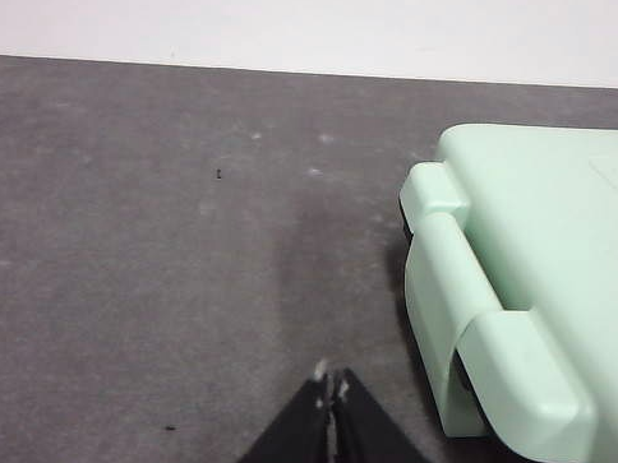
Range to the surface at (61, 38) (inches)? 26.3 in
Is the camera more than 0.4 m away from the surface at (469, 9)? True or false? true
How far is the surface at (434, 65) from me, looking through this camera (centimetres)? 71.1 cm
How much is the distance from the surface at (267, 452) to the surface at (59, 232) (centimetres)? 32.6 cm
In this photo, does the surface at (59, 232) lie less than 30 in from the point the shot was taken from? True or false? true
